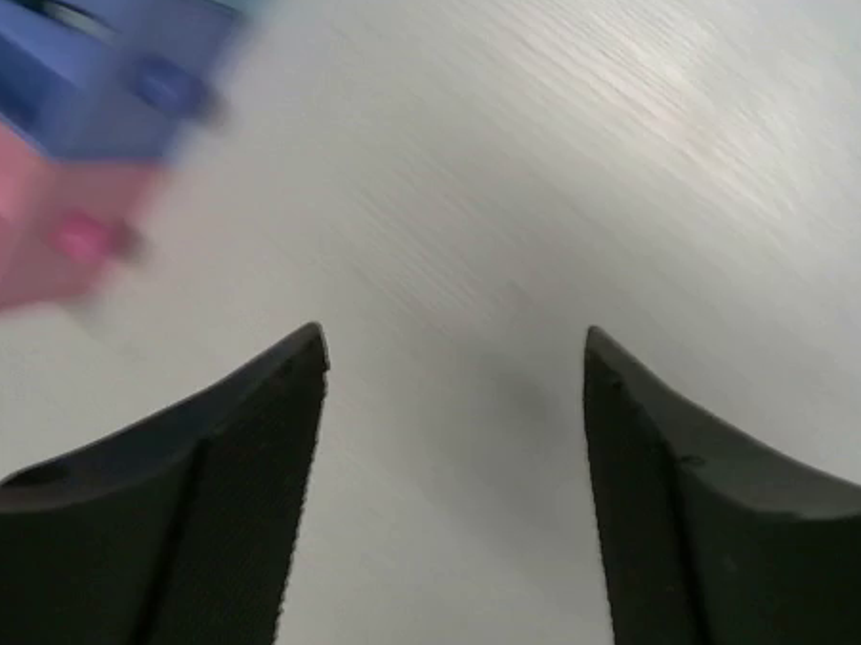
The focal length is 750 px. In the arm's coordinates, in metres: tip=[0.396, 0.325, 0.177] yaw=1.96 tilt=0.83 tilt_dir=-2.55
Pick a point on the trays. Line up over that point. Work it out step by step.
Trays: pixel (46, 58)
Spot straight below the gripper: (553, 271)
Gap right in the picture: about -0.234 m
Gap up in the picture: about 0.093 m
Picture right, in the arm's axes = (cos(yaw), sin(yaw)) = (cos(1.96), sin(1.96)) = (-0.379, 0.925)
Picture up, in the arm's axes = (-sin(yaw), cos(yaw)) = (-0.925, -0.379)
Move = gap right * picture right + gap up * picture up = -0.234 * (-0.379, 0.925) + 0.093 * (-0.925, -0.379) = (0.003, -0.252) m
Goal = tip + move = (0.396, 0.325) + (0.003, -0.252) = (0.399, 0.073) m
Distance to move = sqrt(0.003^2 + (-0.252)^2) = 0.252 m
Lined up before moving (within 0.02 m)? 0.252 >= 0.02, so no
